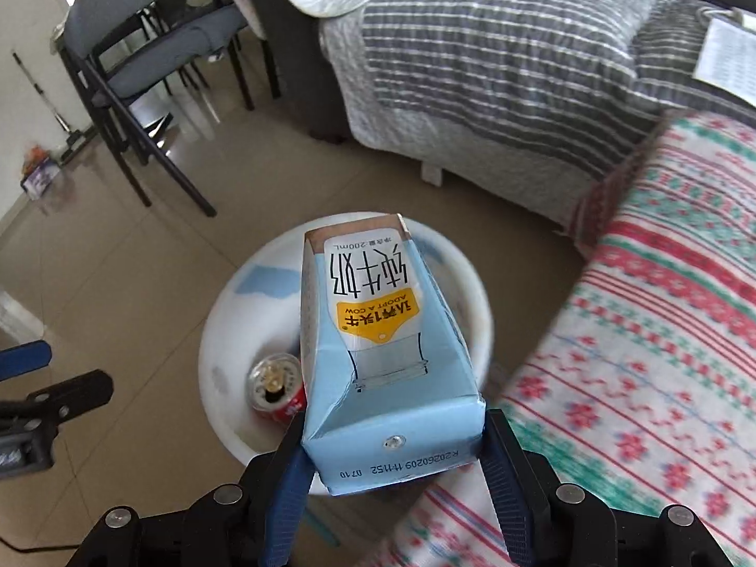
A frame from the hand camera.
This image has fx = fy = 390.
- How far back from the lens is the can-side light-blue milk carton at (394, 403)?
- Around 8.4 centimetres.
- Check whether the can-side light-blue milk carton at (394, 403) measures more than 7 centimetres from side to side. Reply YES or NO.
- NO
